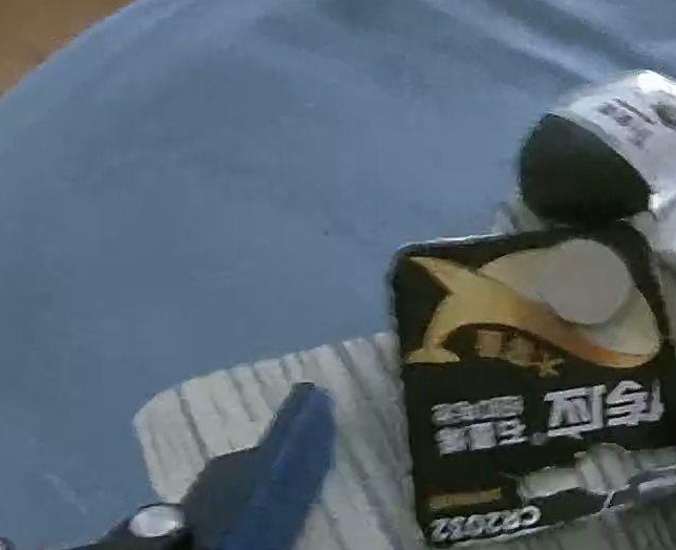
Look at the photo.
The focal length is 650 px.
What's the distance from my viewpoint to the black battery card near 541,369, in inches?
Its depth is about 4.4 in.
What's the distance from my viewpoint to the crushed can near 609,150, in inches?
Its depth is about 4.7 in.
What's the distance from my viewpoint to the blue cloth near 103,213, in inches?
Its depth is about 6.4 in.
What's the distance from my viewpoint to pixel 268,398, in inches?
Its depth is about 5.2 in.
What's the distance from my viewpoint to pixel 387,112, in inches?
Its depth is about 6.4 in.
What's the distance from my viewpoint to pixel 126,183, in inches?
Its depth is about 6.6 in.
